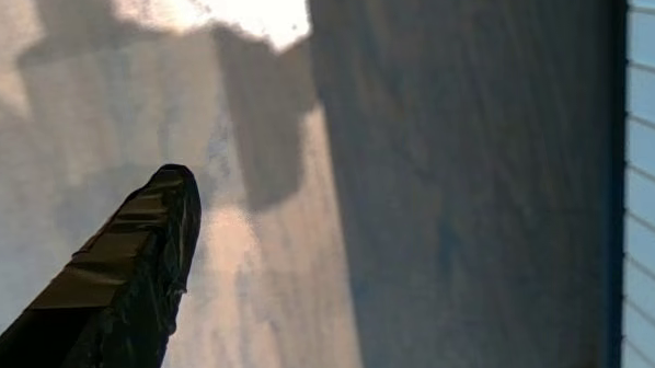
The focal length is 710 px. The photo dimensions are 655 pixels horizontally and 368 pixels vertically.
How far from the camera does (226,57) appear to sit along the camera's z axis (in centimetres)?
36.1

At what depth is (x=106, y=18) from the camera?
1.145 ft

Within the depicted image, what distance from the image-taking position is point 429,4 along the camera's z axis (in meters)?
0.36

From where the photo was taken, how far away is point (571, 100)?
39.0 centimetres

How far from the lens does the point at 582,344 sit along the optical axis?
1.441 feet

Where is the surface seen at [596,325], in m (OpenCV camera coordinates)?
(0.175, 0.092, 0.437)

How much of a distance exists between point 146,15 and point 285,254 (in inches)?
5.53

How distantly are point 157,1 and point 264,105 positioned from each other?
69mm

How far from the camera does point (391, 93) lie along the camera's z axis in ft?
1.23

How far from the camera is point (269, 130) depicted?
37.4cm

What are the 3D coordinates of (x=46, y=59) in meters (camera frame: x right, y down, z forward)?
(-0.130, -0.057, 0.351)

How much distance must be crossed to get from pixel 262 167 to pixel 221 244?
0.05m

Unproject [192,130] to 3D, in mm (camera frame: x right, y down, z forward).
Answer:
(-67, -26, 369)

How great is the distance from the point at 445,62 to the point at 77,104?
18.5 centimetres

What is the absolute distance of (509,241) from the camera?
0.41m

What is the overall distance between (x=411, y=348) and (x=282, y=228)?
0.370 ft

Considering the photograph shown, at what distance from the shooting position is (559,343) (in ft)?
1.43

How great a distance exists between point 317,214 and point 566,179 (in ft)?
0.48
